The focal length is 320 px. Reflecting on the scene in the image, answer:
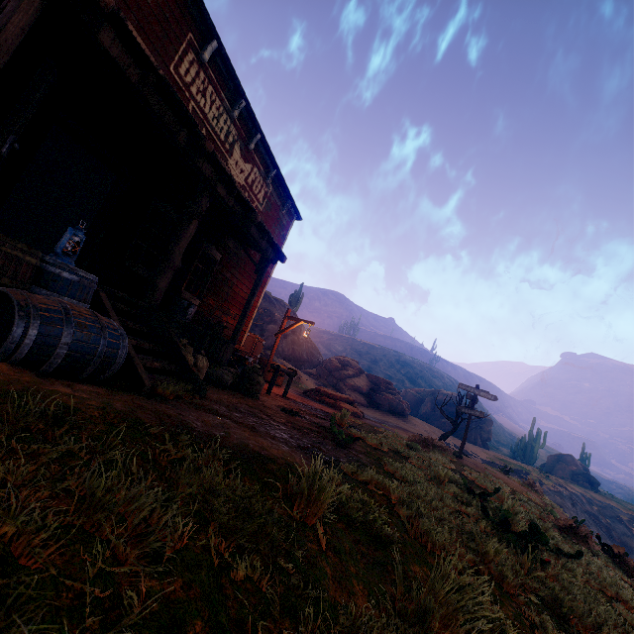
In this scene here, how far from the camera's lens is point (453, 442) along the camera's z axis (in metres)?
29.6

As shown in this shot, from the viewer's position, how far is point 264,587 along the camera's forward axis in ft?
4.59

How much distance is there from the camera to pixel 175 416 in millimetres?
2701

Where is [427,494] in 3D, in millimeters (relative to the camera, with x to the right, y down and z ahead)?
(1560, 2511, 4477)

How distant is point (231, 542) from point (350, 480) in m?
2.25

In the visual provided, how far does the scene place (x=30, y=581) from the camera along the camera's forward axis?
81cm

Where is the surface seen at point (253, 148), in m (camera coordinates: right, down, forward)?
(-1.93, -5.11, 9.59)

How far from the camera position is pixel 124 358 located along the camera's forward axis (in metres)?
3.17

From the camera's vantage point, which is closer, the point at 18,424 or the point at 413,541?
the point at 18,424

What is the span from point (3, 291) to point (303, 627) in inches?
114

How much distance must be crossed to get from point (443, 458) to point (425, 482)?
5.96m

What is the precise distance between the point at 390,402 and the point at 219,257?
71.6ft

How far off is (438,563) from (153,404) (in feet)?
9.57

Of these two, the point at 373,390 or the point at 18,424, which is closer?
the point at 18,424

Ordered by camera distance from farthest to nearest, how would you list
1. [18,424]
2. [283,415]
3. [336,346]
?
[336,346] > [283,415] > [18,424]

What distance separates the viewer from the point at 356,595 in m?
1.68

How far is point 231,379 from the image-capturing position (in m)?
7.00

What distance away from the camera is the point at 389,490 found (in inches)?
153

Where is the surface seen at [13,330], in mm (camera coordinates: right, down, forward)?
(-2136, 94, 2230)

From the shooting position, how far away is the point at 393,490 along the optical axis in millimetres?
3879

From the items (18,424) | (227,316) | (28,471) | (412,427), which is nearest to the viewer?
(28,471)

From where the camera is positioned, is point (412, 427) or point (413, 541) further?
point (412, 427)

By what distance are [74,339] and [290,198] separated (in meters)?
11.0
